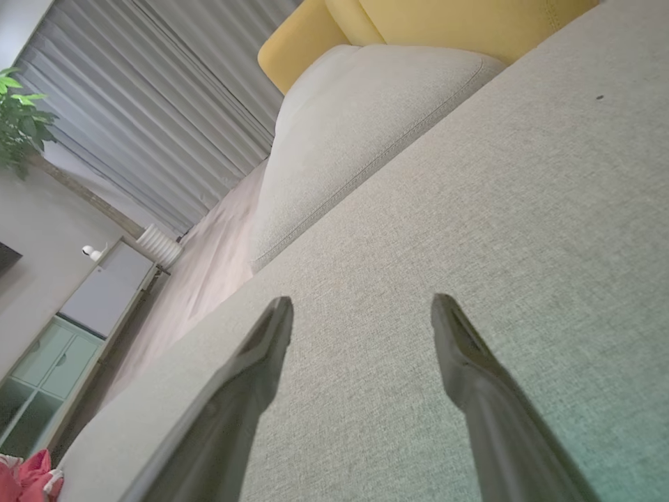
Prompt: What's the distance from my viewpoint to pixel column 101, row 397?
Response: 209 centimeters

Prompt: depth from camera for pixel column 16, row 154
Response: 278 centimeters

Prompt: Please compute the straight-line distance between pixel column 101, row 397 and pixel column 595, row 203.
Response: 263 centimeters

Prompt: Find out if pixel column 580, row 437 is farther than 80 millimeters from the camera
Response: yep

